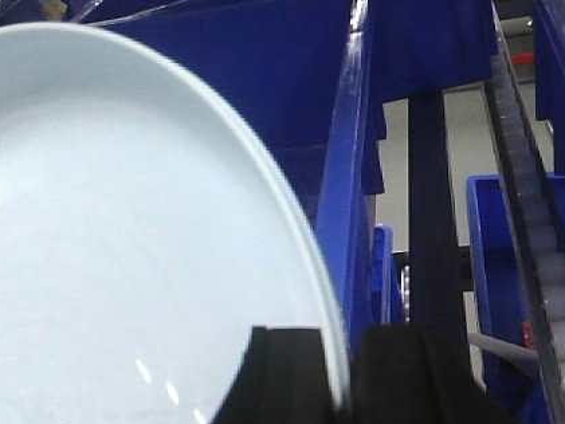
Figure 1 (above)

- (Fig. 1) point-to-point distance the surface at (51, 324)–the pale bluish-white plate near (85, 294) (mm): 12
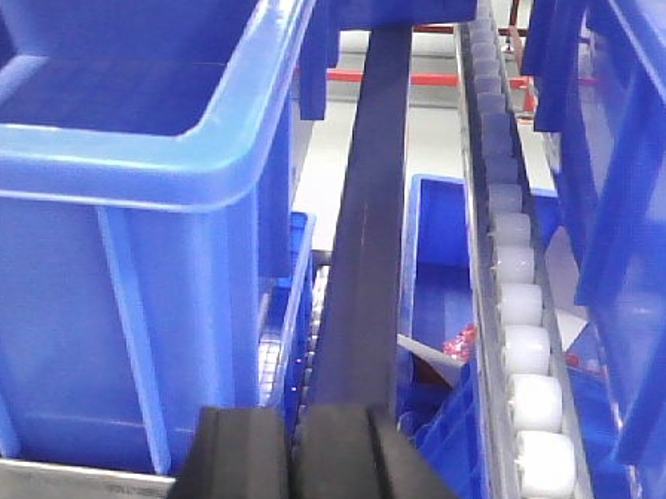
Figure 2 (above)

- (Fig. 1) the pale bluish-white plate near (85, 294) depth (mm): 172
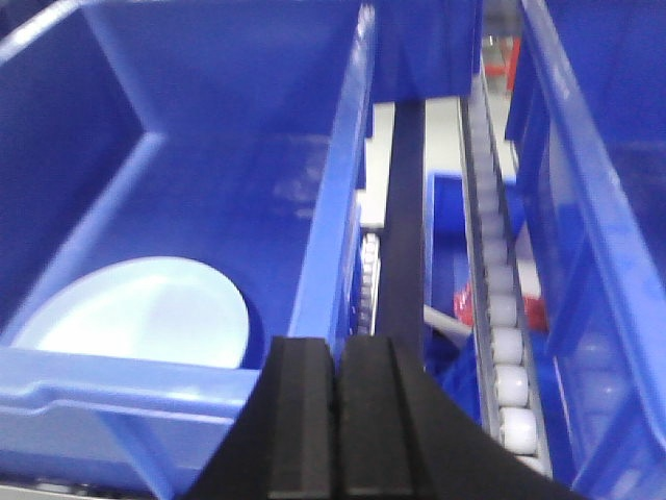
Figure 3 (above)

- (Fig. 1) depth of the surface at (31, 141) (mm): 180
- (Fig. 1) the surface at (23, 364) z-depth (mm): 176
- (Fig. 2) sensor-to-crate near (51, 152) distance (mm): 196
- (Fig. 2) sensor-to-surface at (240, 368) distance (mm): 287
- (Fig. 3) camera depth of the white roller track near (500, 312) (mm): 438
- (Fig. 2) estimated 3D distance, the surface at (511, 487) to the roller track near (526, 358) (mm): 77
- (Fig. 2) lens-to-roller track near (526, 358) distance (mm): 383
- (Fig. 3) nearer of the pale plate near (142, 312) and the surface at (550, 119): surface at (550, 119)
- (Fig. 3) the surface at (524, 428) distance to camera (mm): 363
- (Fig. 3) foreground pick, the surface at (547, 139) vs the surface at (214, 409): surface at (214, 409)
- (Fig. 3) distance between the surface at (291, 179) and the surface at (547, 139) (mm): 279
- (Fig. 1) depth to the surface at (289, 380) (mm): 96
